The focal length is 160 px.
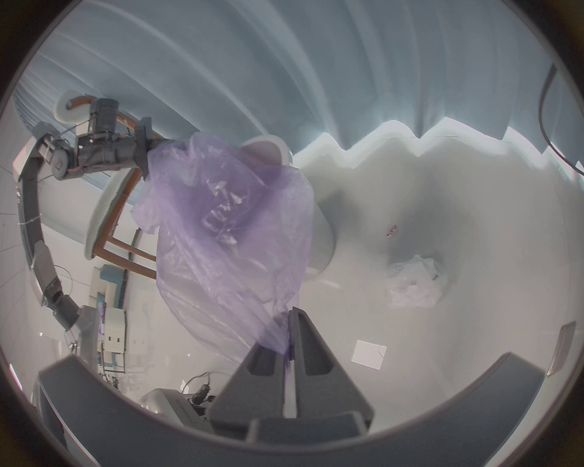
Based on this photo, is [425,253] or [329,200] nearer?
[425,253]

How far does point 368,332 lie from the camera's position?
9.53 inches

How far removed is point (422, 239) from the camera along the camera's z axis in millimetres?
245

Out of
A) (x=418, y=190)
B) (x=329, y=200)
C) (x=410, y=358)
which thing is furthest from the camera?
(x=329, y=200)

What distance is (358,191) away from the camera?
36.3cm

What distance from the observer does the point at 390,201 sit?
31.1cm

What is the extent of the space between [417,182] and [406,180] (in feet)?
0.09

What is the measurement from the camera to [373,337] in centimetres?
23.3

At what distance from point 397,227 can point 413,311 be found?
163 millimetres

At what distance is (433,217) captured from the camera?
0.24 metres

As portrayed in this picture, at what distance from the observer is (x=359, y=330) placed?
0.833ft

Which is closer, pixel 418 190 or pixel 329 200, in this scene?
pixel 418 190

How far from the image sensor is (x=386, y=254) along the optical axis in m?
0.28

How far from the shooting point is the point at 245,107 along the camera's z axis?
1.105 feet

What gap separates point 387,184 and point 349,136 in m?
0.16

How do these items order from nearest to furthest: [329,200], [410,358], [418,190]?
[410,358], [418,190], [329,200]

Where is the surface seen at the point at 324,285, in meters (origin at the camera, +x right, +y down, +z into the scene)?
(0.072, 0.110, 0.328)

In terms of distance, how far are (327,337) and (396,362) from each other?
141 millimetres

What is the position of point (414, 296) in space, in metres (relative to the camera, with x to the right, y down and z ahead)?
(0.192, 0.098, 0.198)

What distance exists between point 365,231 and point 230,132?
508 mm

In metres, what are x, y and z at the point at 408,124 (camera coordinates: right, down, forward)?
(0.297, -0.277, 0.292)

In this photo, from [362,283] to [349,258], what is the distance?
2.35 inches

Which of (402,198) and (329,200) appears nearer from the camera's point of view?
(402,198)
